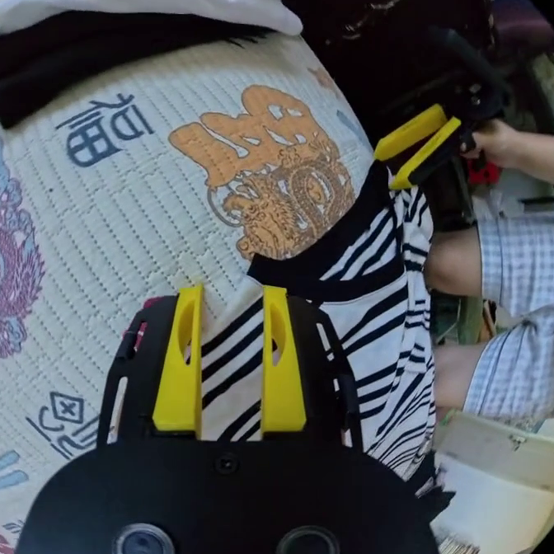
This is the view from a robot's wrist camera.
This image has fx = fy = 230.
What's the as-the-crow-flies distance from the spot at pixel column 335, row 452 to the spot at pixel column 148, row 457?
A. 7.4 centimetres B. 4.7 centimetres C. 18.5 centimetres D. 11.7 centimetres
Answer: B
Find the depth of the spot at pixel column 343, row 467.
A. 6.8 centimetres B. 10.0 centimetres C. 4.6 centimetres D. 14.8 centimetres
Answer: C
The spot at pixel column 284, row 467 from the spot at pixel column 343, row 467, distance?
Answer: 1.5 centimetres
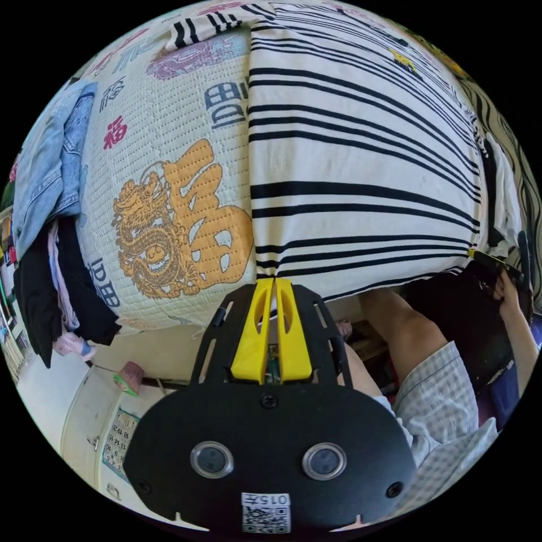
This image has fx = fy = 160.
What's the as-the-crow-flies distance from the spot at pixel column 199, row 363 to the spot at pixel column 300, row 208?
A. 27.5 centimetres B. 52.1 centimetres C. 14.5 centimetres
Answer: C
Find the depth of the spot at pixel column 212, row 333.
A. 7.7 centimetres B. 4.9 centimetres C. 3.2 centimetres
Answer: A
The spot at pixel column 275, row 158 from the spot at pixel column 239, row 237, distance?
A. 8.1 centimetres B. 12.1 centimetres
Answer: A
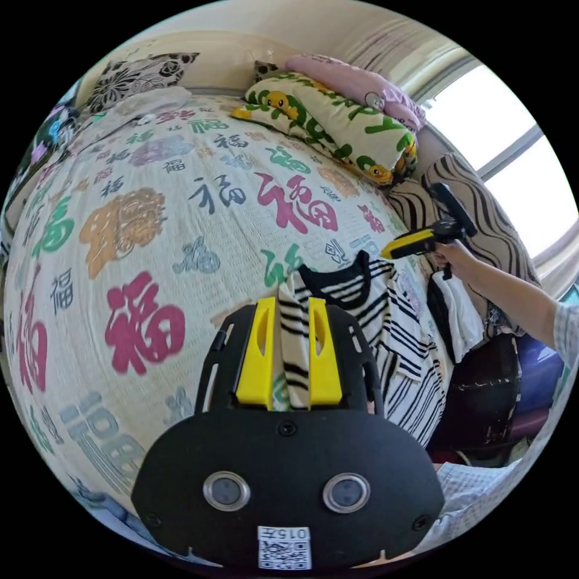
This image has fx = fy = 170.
What's the as-the-crow-flies distance from the spot at pixel column 336, row 257 to the spot at pixel column 218, row 171?
A. 57.1 centimetres B. 30.1 centimetres
Answer: B
Find the depth of the spot at pixel column 164, row 416.
A. 12.6 centimetres B. 22.7 centimetres
Answer: A
The spot at pixel column 164, row 416 from the spot at pixel column 252, row 213, distance?
A. 76.6 centimetres B. 49.4 centimetres C. 31.8 centimetres
Answer: C
